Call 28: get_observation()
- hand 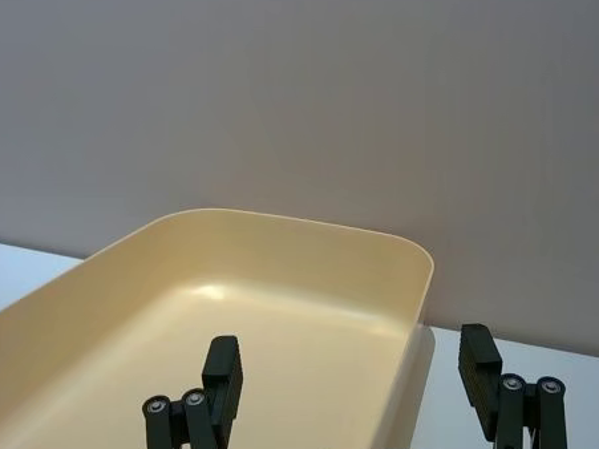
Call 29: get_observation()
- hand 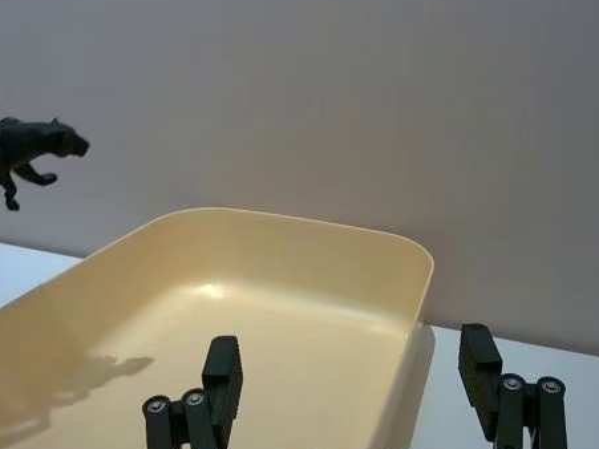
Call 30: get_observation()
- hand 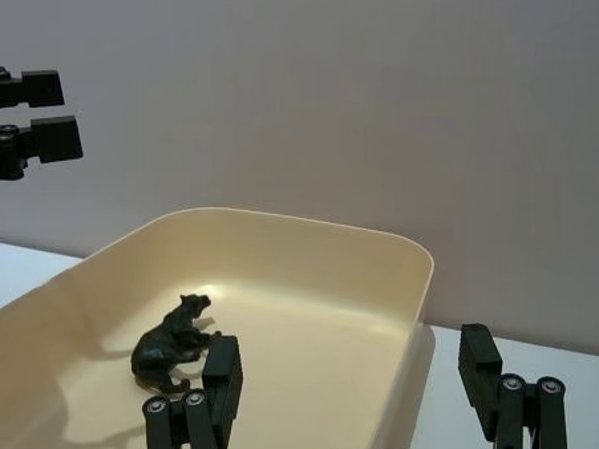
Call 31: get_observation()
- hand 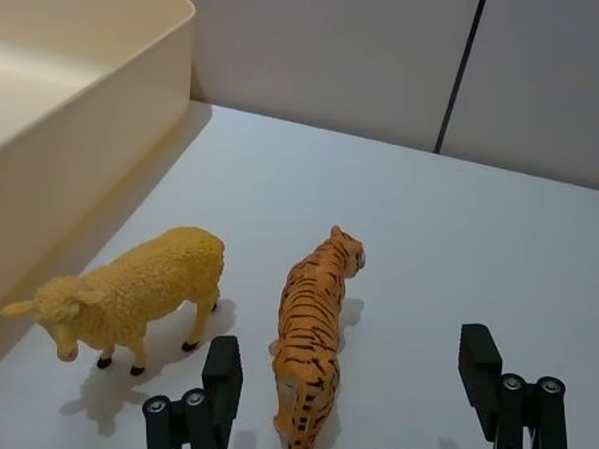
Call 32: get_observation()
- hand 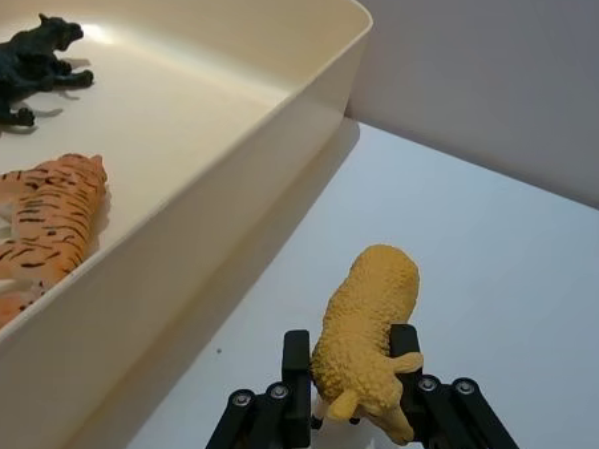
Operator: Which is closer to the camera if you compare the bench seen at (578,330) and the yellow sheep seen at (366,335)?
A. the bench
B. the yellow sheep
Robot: B
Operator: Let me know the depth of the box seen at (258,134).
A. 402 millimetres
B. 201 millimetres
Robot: B
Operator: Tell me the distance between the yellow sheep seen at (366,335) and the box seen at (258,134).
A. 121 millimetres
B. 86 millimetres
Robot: B
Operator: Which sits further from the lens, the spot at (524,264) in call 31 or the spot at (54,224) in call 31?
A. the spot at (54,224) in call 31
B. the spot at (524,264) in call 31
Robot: B
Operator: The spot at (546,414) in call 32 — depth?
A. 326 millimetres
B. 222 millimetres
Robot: B
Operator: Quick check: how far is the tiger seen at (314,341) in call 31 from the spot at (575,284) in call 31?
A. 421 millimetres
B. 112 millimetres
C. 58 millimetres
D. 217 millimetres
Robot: D
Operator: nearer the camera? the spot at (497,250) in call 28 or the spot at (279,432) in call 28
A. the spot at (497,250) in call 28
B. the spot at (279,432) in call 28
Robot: B
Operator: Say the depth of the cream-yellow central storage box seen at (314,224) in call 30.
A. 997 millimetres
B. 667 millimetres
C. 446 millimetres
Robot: C
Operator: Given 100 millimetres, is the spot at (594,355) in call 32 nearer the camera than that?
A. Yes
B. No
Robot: B
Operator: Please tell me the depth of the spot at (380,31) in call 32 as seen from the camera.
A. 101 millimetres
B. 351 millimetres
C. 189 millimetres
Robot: B
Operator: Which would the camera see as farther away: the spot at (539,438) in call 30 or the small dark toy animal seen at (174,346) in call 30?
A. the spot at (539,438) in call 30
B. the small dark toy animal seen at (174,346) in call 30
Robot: B
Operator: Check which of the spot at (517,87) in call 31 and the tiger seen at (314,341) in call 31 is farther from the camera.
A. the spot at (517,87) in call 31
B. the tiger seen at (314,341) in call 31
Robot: A
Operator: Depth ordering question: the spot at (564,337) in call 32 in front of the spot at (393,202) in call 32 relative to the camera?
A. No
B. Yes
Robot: B
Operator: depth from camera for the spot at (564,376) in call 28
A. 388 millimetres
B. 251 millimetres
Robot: A
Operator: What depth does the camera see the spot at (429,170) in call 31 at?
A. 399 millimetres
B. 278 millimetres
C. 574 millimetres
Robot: A
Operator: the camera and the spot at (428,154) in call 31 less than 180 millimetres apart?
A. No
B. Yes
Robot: A
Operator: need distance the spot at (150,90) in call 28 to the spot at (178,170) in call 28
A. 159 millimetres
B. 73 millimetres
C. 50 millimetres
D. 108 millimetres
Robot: B
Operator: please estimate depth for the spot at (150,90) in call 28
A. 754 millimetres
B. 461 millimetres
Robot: B
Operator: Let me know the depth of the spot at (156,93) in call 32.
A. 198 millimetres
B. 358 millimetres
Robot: B
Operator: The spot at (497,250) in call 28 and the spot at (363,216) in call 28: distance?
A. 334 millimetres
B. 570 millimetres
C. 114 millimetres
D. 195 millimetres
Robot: C
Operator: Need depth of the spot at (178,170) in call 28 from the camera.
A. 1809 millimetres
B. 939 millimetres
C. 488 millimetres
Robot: C
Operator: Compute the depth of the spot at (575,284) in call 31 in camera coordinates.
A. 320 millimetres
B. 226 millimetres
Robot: A
